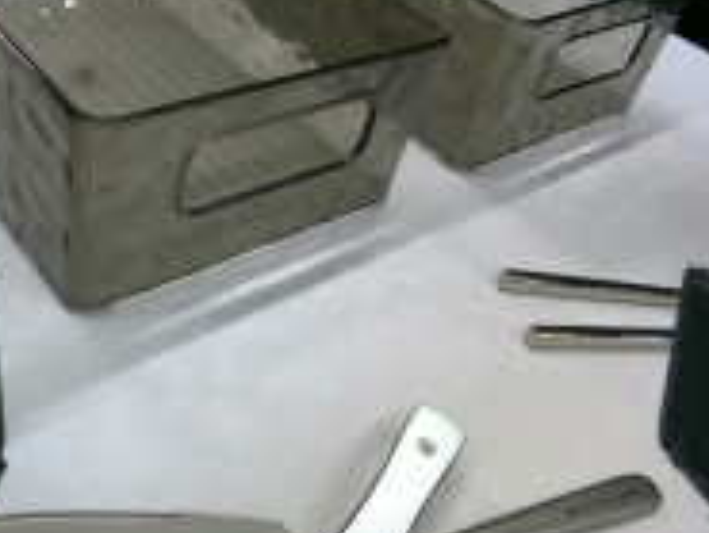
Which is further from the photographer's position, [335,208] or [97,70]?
[97,70]

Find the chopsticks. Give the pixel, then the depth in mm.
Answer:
(607,289), 345 mm

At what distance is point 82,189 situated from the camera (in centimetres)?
23.1

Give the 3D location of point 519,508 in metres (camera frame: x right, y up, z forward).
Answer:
(0.049, -0.072, 0.256)

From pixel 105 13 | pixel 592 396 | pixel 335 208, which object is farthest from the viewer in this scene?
pixel 105 13

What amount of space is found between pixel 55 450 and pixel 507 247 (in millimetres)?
204

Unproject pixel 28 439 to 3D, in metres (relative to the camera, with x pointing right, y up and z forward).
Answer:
(-0.092, -0.049, 0.226)

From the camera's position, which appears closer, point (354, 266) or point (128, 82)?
point (354, 266)

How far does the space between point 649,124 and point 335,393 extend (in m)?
0.29

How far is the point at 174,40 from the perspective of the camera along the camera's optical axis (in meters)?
0.41

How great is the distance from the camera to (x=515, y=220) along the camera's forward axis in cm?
37.0

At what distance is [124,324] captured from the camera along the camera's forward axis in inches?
10.49

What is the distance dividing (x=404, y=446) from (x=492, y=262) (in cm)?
12.6

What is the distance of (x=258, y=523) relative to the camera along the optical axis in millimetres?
213

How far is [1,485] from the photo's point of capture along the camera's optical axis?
21.4 cm

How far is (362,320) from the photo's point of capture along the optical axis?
299 mm

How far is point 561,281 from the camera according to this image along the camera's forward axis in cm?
34.0
